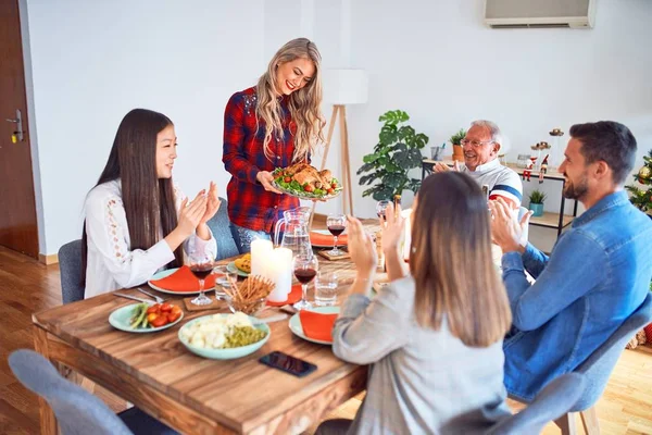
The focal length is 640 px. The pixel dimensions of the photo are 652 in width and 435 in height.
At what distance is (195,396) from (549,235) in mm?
4212

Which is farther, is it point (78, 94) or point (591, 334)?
point (78, 94)

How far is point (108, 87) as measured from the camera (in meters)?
4.81

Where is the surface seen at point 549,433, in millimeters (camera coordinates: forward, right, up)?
(2580, 900, -870)

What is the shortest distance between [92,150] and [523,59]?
3345 millimetres

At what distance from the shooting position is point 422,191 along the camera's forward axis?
135 cm

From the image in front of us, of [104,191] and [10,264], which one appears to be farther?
[10,264]

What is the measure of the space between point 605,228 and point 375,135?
4256mm

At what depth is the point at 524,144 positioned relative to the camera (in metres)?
4.99

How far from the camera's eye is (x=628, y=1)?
442 centimetres

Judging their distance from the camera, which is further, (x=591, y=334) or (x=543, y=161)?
(x=543, y=161)

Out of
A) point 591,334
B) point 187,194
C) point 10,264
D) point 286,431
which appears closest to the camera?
point 286,431

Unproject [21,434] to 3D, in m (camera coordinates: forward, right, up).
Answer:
(2.47, -1.18, -0.84)

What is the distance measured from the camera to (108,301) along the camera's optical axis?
1.80 metres

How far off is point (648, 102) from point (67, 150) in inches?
164

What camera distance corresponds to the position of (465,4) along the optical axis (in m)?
5.12

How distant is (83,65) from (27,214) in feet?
3.89

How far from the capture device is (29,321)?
3.54 meters

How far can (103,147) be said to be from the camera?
486cm

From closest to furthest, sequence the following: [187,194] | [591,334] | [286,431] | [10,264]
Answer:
[286,431]
[591,334]
[10,264]
[187,194]

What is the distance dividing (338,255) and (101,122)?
3.13 metres

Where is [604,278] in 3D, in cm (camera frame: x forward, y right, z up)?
(168, 73, -16)

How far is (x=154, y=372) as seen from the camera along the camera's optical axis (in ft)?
4.56
